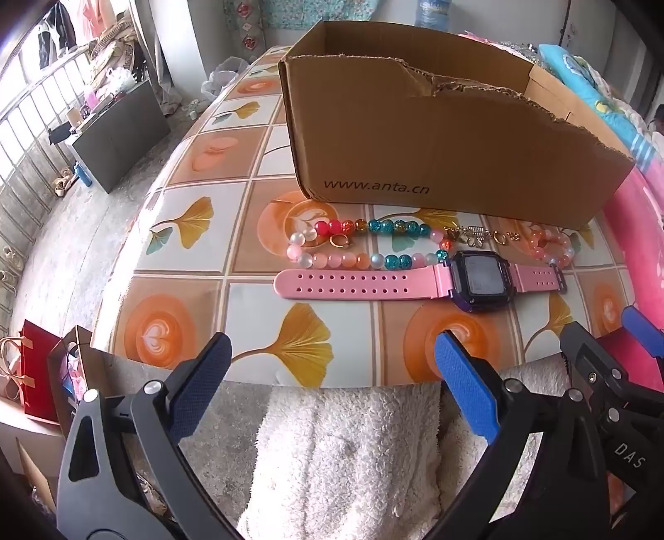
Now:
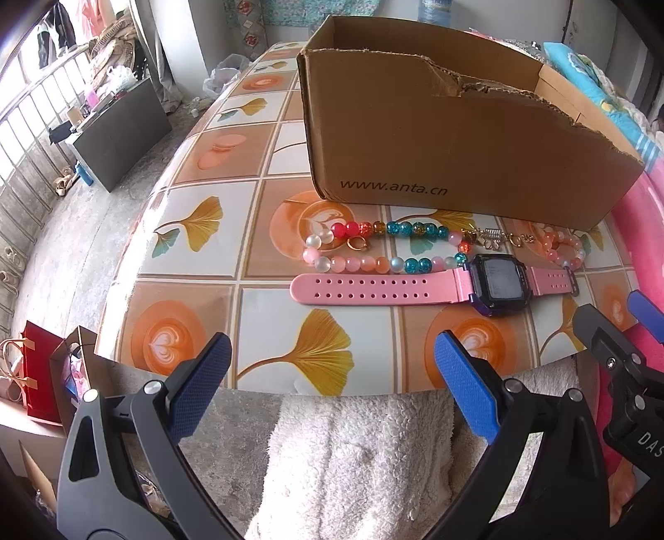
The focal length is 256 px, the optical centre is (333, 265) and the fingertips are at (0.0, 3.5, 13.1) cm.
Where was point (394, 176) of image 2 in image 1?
[376, 176]
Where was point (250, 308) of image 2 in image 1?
[236, 302]
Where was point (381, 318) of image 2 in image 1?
[361, 313]
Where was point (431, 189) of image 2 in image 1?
[413, 187]
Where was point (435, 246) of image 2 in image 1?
[417, 243]
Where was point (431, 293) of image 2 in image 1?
[411, 288]
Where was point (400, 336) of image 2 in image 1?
[379, 330]
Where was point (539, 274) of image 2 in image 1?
[523, 271]
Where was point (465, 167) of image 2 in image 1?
[445, 165]
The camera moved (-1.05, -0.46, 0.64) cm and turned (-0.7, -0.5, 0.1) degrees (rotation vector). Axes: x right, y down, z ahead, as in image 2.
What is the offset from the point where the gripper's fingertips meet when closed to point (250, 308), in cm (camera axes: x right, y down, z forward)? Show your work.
Same point in image 1: (236, 302)
Lens distortion: too large to triangulate
Depth by eye ~ 15.7 cm
Right of the camera ~ -5.4 cm
Down from the camera ~ 2.8 cm
From the fingertips = (right, down, depth) - fingertips = (-5.4, 2.8, 15.7) - (0.0, 3.5, 13.1) = (-5.4, -0.7, 2.6) cm
Is that point where the fingertips would close? no
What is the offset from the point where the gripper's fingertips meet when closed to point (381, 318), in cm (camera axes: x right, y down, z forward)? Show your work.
Same point in image 1: (361, 313)
Lens distortion: small
With the camera's turn undone = (361, 313) rotated by (0.7, 0.5, -0.1) degrees = (363, 310)
Parallax in x = 363 - 381 = -18 px
Pixels from centre = 363 - 333 = 30 px
Depth = (focal length * move right - pixels from centre * move ahead) / parallax = (256 * (-1.05) - 30 * 0.64) / (-18) = (-268.8 - 19.2) / (-18) = -288 / (-18) = 16.0 cm
Right of the camera = (x - centre x) * depth / focal length = (381 - 333) * 16.0 / 256 = 3.0 cm
Down from the camera = (y - centre y) * depth / focal length = (318 - 265) * 16.0 / 256 = 3.3 cm
From the fingertips = (right, down, depth) - fingertips = (3.0, 3.3, 16.0) - (0.0, 3.5, 13.1) = (3.0, -0.2, 2.9) cm
Is that point where the fingertips would close? no
